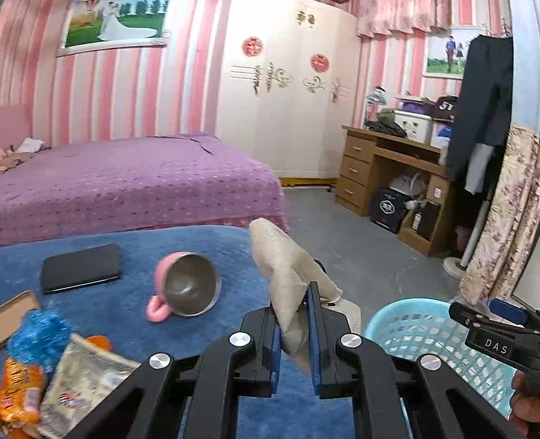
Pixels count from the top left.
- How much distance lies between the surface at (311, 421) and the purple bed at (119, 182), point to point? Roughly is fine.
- 39 inches
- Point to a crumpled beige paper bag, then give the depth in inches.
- (281, 270), 4 inches
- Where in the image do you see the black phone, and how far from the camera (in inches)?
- (80, 267), 13 inches
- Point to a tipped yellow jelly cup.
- not in this picture
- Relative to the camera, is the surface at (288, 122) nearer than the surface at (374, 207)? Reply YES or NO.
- NO
